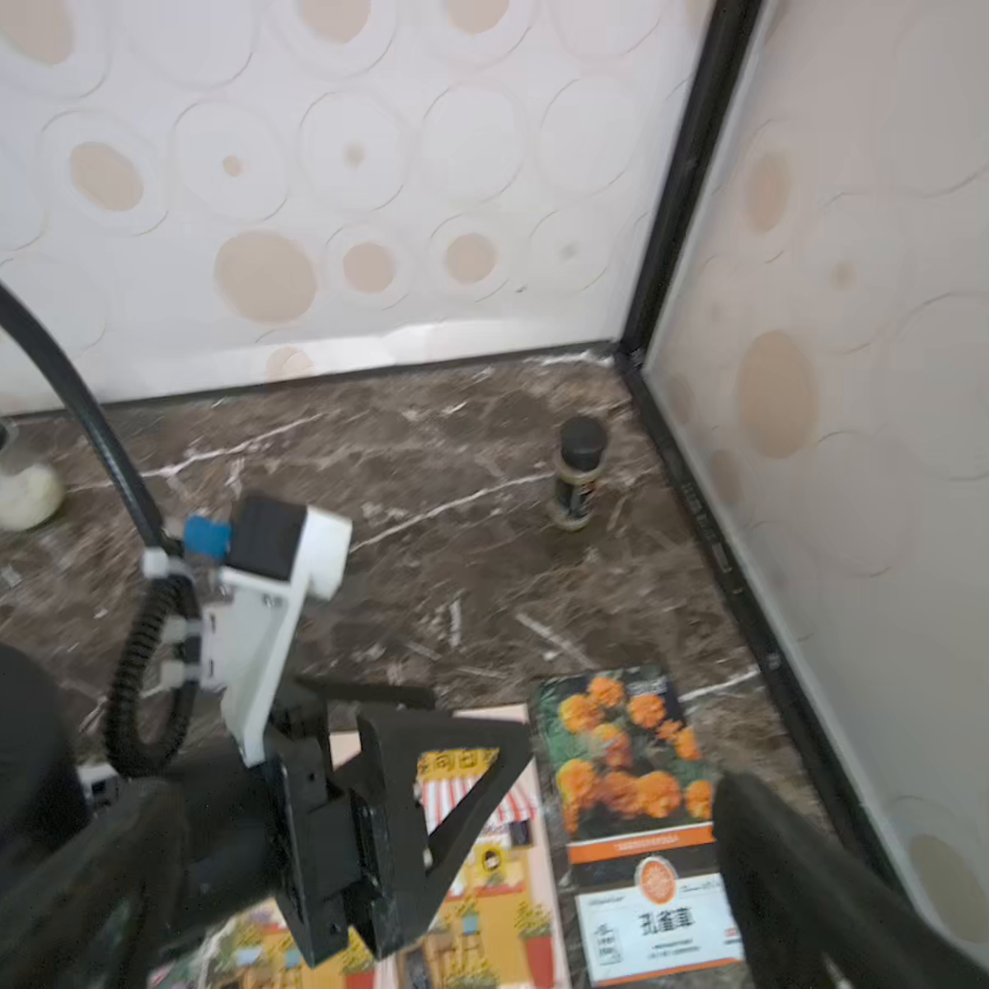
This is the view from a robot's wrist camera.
(1) distance left right from fingers to the black-capped spice bottle at [583, 434]? Reply in plain English.
Solution: The lateral shift required before the jaws line up with the black-capped spice bottle at [583, 434] is 10.8 centimetres right.
(2) how much further does the gripper need to advance to be level with the black-capped spice bottle at [583, 434]
Reply in plain English.
Solution: In the pointing direction, the distance still to close between the jaws and the black-capped spice bottle at [583, 434] is 35.9 centimetres.
